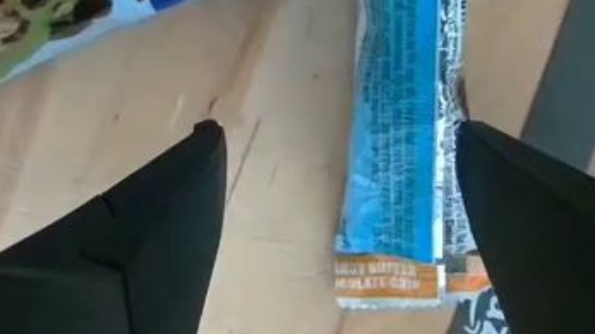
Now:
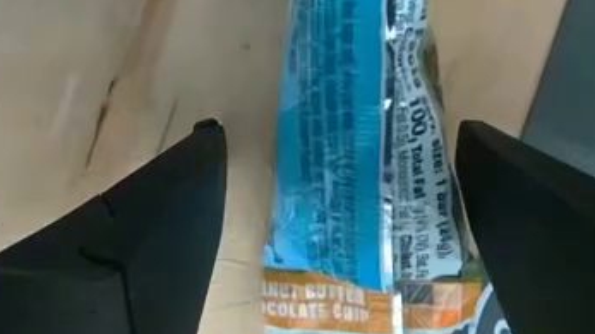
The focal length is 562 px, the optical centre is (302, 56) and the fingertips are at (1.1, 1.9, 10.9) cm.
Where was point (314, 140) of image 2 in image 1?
[382, 152]
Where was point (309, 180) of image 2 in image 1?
[378, 182]
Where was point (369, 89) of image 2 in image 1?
[426, 115]
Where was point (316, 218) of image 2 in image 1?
[382, 210]
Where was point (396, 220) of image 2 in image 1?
[444, 208]
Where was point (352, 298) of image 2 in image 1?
[406, 271]
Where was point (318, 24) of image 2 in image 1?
[388, 68]
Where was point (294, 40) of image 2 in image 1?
[366, 78]
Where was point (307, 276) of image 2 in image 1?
[370, 257]
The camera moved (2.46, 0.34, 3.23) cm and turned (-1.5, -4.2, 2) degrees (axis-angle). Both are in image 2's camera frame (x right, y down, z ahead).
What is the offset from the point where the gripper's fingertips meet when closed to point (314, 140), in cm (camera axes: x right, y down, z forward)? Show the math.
In image 1: (382, 152)
Lens distortion: small
Corrected for the turn = (382, 152) rotated by (1.5, 4.2, -2) degrees = (427, 135)
Disparity in x = 427 - 314 = 113 px
Pixels from centre = 427 - 302 = 125 px
Depth = (focal length * move right - pixels from centre * move ahead) / disparity = (562 * 2.46 - 125 * 3.23) / 113 = (1382.52 - 403.75) / 113 = 978.77 / 113 = 8.7 cm
Right of the camera = (x - centre x) * depth / focal length = (314 - 302) * 8.7 / 562 = 0.2 cm
Down from the camera = (y - centre y) * depth / focal length = (140 - 56) * 8.7 / 562 = 1.3 cm
Offset = (right, down, depth) - fingertips = (0.2, 1.3, 8.7) - (1.1, 1.9, 10.9) = (-0.9, -0.6, -2.2) cm
Would the fingertips close on that exact spot? maybe
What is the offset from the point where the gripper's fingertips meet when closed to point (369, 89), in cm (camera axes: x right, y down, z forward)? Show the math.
In image 1: (426, 115)
Lens distortion: small
Corrected for the turn = (426, 115) rotated by (1.5, 4.2, -2) degrees = (471, 96)
Disparity in x = 471 - 369 = 102 px
Pixels from centre = 471 - 302 = 169 px
Depth = (focal length * move right - pixels from centre * move ahead) / disparity = (562 * 2.46 - 169 * 3.23) / 102 = (1382.52 - 545.87) / 102 = 836.65 / 102 = 8.2 cm
Right of the camera = (x - centre x) * depth / focal length = (369 - 302) * 8.2 / 562 = 1.0 cm
Down from the camera = (y - centre y) * depth / focal length = (89 - 56) * 8.2 / 562 = 0.5 cm
Offset = (right, down, depth) - fingertips = (1.0, 0.5, 8.2) - (1.1, 1.9, 10.9) = (-0.1, -1.4, -2.7) cm
Would the fingertips close on that exact spot? no
